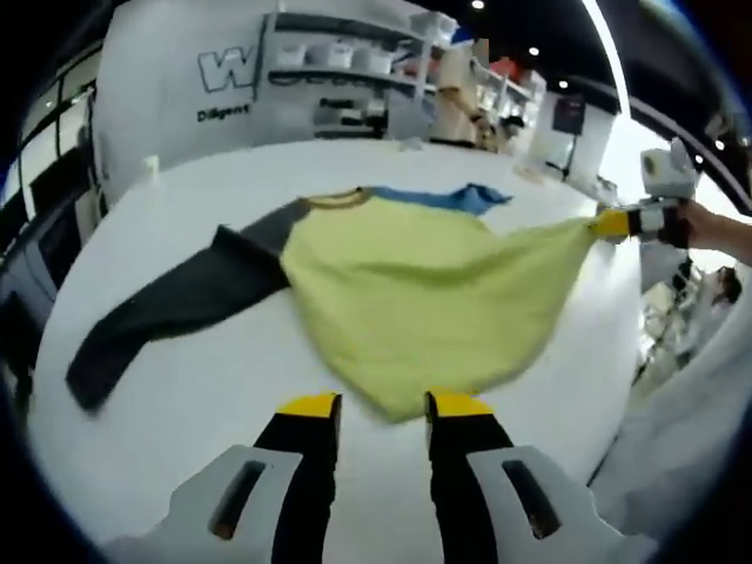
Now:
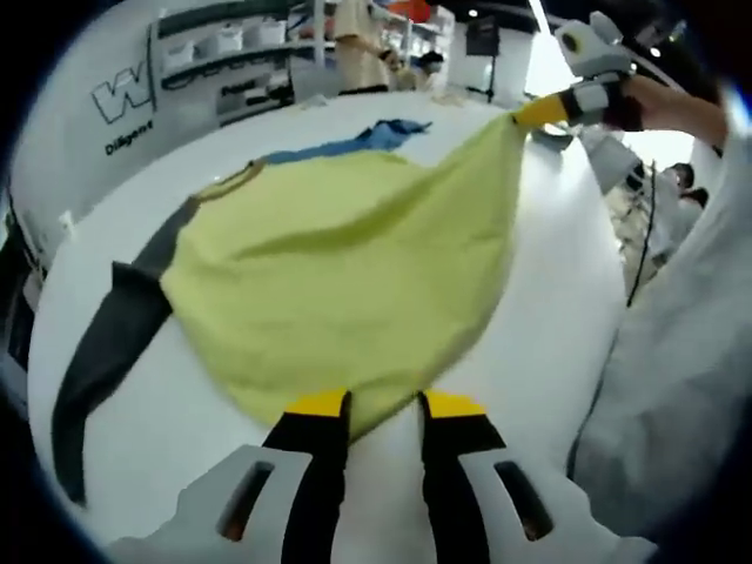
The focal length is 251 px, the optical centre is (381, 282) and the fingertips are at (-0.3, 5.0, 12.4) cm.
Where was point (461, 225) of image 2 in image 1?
[523, 297]
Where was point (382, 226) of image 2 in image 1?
[465, 279]
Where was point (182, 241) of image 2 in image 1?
[296, 234]
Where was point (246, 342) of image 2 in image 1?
[352, 333]
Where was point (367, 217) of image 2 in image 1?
[456, 270]
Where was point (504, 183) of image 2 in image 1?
[564, 274]
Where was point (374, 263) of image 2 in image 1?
[458, 307]
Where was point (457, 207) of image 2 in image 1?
[527, 282]
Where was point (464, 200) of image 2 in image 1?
[533, 278]
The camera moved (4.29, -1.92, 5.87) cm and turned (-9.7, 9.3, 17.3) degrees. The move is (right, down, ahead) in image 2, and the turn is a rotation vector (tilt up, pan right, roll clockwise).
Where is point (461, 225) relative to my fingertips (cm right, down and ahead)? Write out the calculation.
In image 1: (523, 297)
Lens distortion: too large to triangulate
Estimated depth ≈ 19.3 cm
Right of the camera ≈ 6.5 cm
Down from the camera ≈ -4.7 cm
Offset = (right, down, depth) − fingertips = (6.5, -4.7, 19.3) − (-0.3, 5.0, 12.4) = (6.8, -9.7, 6.9) cm
Is that point where the fingertips would close? no
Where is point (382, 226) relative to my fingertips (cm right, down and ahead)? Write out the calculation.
In image 1: (465, 279)
Lens distortion: too large to triangulate
Estimated depth ≈ 21.3 cm
Right of the camera = (x − centre x) × depth / focal length = (382 − 381) × 21.3 / 251 = 0.1 cm
Down from the camera = (y − centre y) × depth / focal length = (226 − 282) × 21.3 / 251 = -4.8 cm
Offset = (right, down, depth) − fingertips = (0.1, -4.8, 21.3) − (-0.3, 5.0, 12.4) = (0.4, -9.8, 8.9) cm
Is that point where the fingertips would close? no
